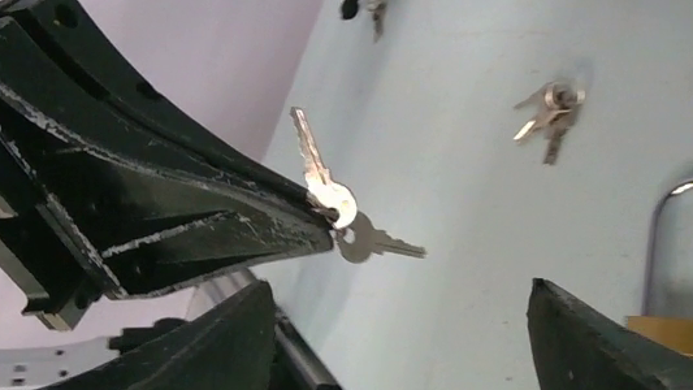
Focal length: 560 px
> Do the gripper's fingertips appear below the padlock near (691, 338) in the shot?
no
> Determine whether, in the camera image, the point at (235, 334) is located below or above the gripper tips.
below
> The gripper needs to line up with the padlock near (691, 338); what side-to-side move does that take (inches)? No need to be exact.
right: 5 in
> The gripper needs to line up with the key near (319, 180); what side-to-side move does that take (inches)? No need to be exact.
left: 1 in
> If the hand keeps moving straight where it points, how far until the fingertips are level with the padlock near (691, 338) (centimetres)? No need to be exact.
4 cm
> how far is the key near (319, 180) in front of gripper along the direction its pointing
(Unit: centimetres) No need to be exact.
6 cm
